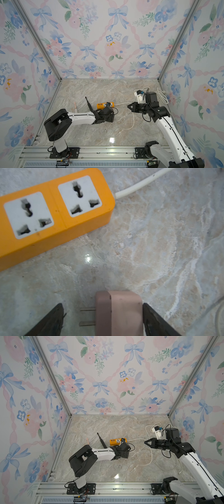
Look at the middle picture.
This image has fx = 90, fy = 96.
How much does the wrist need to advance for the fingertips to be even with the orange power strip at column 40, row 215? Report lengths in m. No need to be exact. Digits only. 0.03
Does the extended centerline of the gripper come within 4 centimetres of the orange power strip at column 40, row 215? no
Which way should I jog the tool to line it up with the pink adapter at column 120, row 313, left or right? right
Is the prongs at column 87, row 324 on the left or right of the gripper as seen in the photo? left
